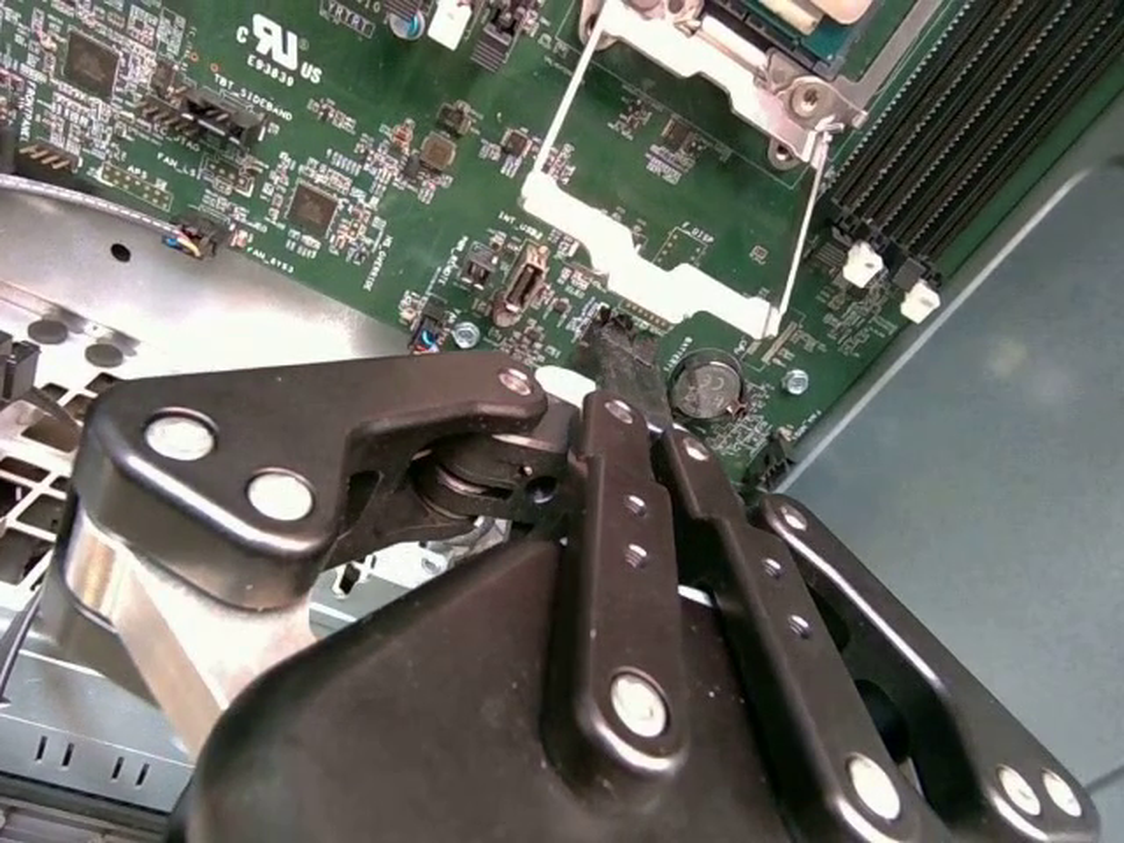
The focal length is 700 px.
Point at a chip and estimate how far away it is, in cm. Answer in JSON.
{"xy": [92, 62], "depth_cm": 16.4}
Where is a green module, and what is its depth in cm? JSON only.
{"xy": [348, 144], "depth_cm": 17.6}
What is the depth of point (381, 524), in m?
0.10
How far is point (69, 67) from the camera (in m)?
0.17
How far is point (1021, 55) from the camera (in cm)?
16.3
